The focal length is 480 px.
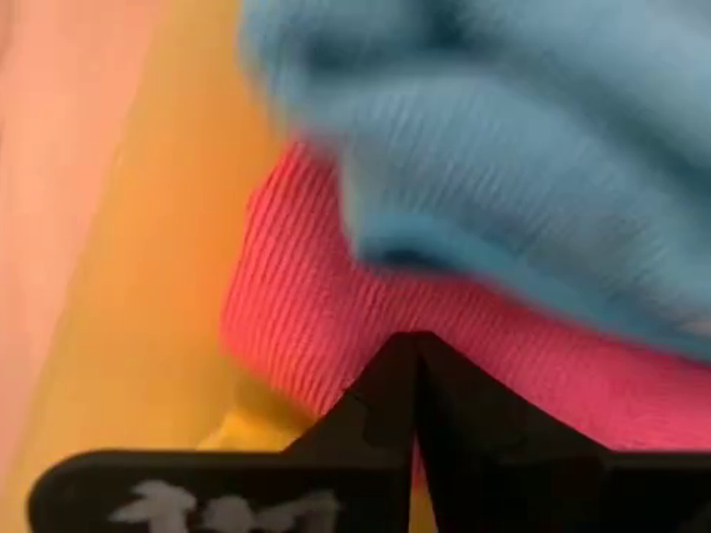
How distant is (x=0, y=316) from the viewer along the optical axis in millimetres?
143

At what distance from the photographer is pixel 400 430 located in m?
0.062

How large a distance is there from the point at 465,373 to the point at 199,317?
84 millimetres

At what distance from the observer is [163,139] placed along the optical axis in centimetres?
14.4

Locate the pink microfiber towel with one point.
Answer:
(376, 333)

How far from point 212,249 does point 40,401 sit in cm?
6.7

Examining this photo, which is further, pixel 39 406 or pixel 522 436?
pixel 39 406

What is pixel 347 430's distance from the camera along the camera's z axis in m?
0.061

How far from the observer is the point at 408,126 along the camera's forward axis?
0.098m

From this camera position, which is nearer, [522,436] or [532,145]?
[522,436]

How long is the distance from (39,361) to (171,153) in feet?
0.238

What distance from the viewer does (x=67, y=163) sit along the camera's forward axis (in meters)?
0.147

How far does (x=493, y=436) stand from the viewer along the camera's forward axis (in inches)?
2.37

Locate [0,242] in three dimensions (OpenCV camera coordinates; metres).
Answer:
(-0.108, -0.007, 0.146)

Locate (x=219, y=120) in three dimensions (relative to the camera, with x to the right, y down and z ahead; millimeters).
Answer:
(-40, -43, 141)

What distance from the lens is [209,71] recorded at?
0.143m

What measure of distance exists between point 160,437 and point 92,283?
0.161ft

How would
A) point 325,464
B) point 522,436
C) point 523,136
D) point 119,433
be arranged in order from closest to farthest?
1. point 325,464
2. point 522,436
3. point 523,136
4. point 119,433
